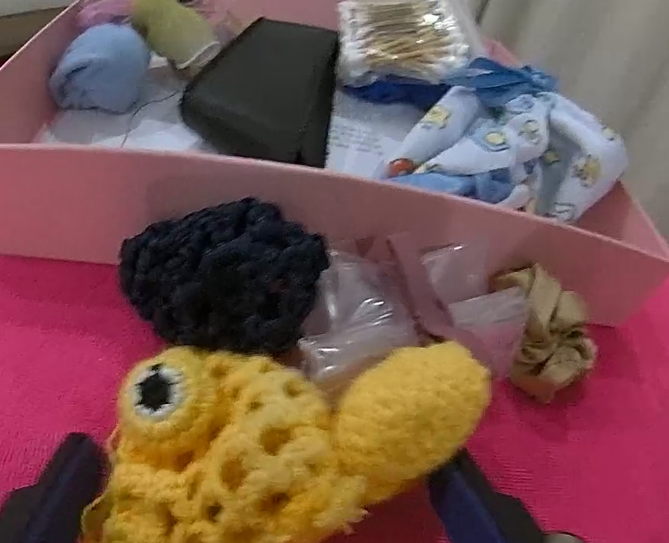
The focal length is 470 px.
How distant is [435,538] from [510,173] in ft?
0.413

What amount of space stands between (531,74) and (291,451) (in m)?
0.178

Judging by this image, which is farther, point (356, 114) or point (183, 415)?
point (356, 114)

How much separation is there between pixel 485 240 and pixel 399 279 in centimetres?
3.2

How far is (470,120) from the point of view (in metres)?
0.182

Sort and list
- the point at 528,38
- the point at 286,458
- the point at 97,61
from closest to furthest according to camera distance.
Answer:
the point at 286,458 < the point at 97,61 < the point at 528,38

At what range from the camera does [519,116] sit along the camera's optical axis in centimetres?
17.6

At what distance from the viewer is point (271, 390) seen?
94mm

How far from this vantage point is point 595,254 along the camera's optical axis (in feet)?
0.482

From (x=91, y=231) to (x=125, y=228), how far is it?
11 millimetres

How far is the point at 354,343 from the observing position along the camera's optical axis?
0.113 meters

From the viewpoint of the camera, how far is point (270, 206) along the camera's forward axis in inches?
4.72

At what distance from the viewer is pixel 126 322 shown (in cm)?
13.1

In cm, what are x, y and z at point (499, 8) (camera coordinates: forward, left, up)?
(116.2, -48.2, 73.7)

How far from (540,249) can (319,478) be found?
0.327 ft

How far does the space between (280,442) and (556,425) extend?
0.106 metres

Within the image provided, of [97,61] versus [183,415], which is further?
[97,61]

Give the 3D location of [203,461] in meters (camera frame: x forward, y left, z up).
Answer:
(0.086, 0.025, -0.037)

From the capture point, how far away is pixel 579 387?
161mm

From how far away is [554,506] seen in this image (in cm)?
12.6

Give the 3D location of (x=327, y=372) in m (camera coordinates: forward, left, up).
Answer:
(0.108, 0.001, -0.023)

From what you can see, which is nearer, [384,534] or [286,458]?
[286,458]

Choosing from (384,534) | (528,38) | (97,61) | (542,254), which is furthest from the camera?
(528,38)
